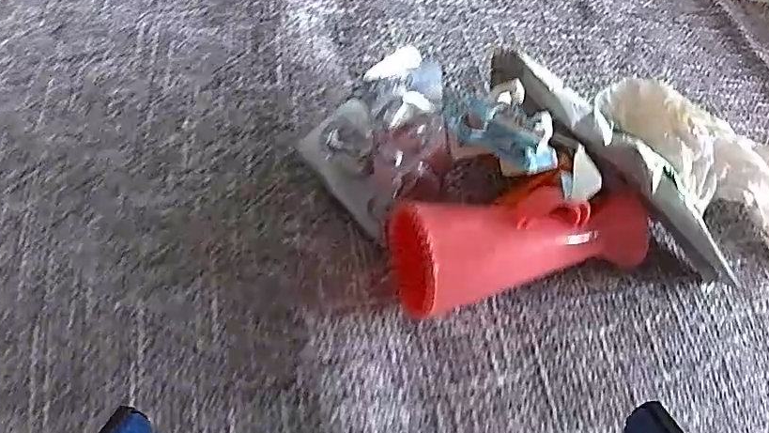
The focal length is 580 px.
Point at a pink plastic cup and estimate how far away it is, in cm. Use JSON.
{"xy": [505, 244], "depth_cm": 17.3}
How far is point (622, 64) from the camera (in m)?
0.289
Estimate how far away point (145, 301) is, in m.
0.179
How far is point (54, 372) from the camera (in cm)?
16.0
